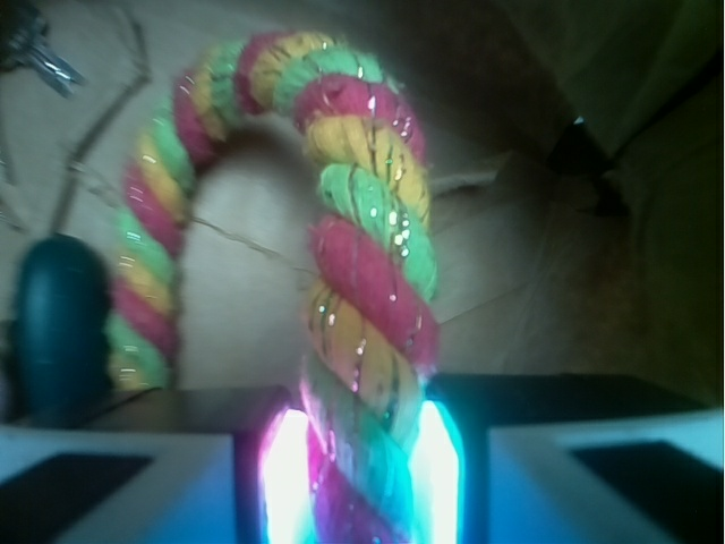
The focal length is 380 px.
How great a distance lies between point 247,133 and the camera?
0.129 metres

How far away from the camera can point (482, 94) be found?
0.437 ft

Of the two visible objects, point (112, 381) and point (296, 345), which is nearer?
point (112, 381)

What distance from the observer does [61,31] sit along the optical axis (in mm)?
117

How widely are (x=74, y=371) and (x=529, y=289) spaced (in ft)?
0.487

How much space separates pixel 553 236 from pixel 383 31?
96 mm

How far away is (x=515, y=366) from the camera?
5.25 inches

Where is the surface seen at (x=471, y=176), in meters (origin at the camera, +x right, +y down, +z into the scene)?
(0.045, -0.036, 0.131)

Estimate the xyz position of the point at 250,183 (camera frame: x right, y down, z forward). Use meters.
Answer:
(-0.033, -0.033, 0.129)

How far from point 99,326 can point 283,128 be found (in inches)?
3.44

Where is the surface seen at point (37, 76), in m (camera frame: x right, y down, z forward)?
(-0.106, -0.069, 0.116)

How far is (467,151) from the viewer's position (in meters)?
0.135

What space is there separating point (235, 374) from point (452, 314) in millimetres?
80

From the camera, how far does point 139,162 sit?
10.9cm

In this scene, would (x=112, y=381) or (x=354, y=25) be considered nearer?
(x=112, y=381)

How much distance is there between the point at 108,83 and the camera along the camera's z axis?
0.394 feet

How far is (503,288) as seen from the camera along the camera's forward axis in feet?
0.445

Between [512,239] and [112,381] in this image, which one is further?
[512,239]

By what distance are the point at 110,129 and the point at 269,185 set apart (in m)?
0.056

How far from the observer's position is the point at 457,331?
135 mm
